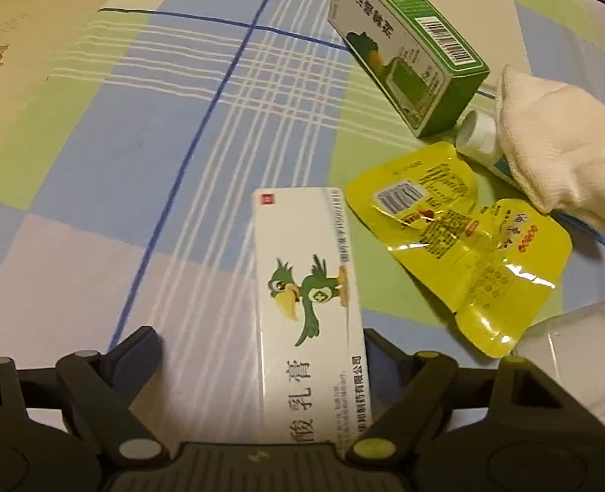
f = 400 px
Q1. The surface at 190,353 or the surface at 365,187: which one is farther away from the camera? Answer in JSON.
A1. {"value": "surface at 365,187"}

Q2. Depth check: which is nearer the camera, the surface at 154,336 or the surface at 97,279? Answer in JSON.
A2. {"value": "surface at 154,336"}

Q3. depth of the surface at 122,446
(Unit: mm) Answer in JSON.
A3. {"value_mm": 58}

Q4. For this image, determine the depth of the surface at 435,55. (Unit: mm) Answer in JSON.
A4. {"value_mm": 179}

